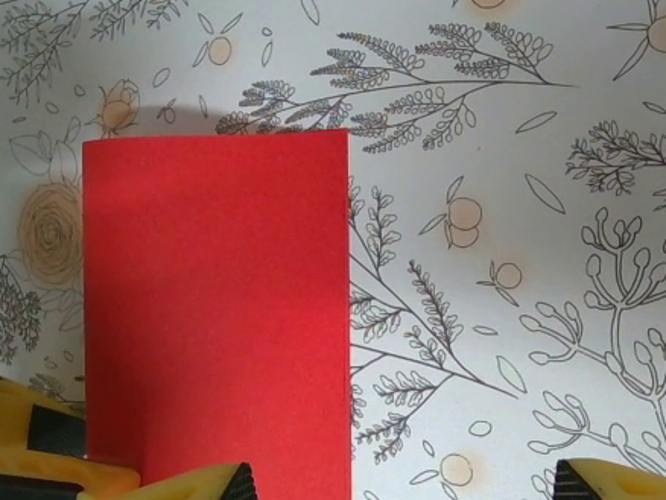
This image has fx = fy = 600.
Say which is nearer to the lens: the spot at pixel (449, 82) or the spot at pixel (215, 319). the spot at pixel (449, 82)
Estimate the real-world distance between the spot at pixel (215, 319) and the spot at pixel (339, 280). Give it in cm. approx. 4.2 centimeters
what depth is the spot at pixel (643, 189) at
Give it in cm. approx. 13.6 centimeters
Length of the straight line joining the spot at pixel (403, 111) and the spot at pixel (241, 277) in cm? approx. 6.9 centimeters
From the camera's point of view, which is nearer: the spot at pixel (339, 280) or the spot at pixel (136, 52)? the spot at pixel (339, 280)
